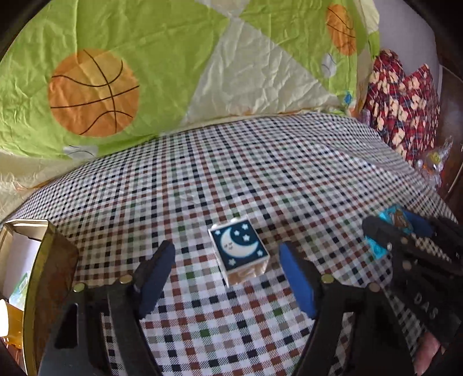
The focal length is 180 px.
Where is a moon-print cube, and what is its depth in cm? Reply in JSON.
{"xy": [242, 255], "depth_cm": 10.9}
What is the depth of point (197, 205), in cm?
18.3
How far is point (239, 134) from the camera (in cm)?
28.8
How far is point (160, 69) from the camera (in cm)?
19.5
